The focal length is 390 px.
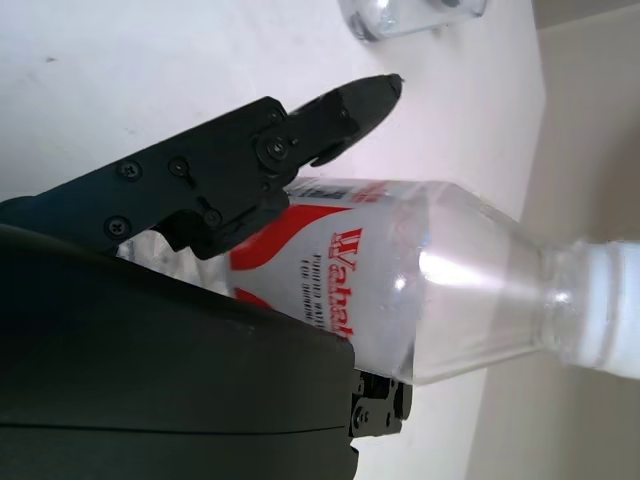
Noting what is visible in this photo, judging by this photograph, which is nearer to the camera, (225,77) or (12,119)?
(12,119)

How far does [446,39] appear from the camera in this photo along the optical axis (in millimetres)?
418

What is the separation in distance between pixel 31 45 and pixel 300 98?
0.451 ft

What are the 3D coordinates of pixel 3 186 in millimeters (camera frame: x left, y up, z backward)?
(107, 18, -129)

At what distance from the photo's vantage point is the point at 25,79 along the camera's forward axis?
0.131m

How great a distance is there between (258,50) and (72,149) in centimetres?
11.1

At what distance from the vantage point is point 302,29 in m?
0.237

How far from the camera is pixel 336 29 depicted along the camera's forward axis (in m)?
0.263

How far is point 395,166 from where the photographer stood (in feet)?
1.128

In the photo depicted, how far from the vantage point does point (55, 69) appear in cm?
13.8

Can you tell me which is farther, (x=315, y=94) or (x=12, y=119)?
(x=315, y=94)

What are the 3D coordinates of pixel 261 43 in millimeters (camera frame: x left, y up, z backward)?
(36, 107, -212)

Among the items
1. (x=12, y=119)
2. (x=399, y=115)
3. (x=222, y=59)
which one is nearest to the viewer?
(x=12, y=119)

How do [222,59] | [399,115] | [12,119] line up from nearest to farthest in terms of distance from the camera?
1. [12,119]
2. [222,59]
3. [399,115]

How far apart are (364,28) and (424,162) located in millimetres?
152

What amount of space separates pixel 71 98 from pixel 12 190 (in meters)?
0.039

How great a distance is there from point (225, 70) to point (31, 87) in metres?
0.086

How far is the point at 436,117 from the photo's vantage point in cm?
40.9

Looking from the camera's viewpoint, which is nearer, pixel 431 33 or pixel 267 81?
pixel 267 81

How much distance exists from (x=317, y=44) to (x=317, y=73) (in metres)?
0.018

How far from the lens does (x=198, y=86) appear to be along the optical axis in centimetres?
18.3

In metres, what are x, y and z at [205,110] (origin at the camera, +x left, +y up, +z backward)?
(0.059, 0.062, -0.187)

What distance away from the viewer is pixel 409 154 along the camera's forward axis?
364 millimetres
